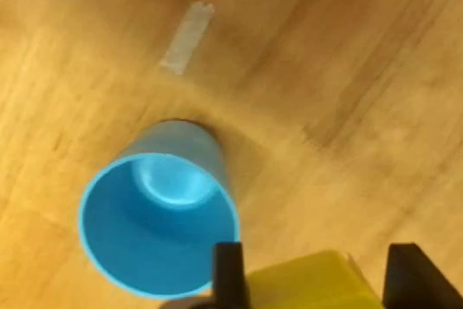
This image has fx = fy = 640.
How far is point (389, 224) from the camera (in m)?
0.388
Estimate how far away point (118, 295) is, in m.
0.429
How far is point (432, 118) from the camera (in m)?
0.355
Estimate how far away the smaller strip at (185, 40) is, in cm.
34.1
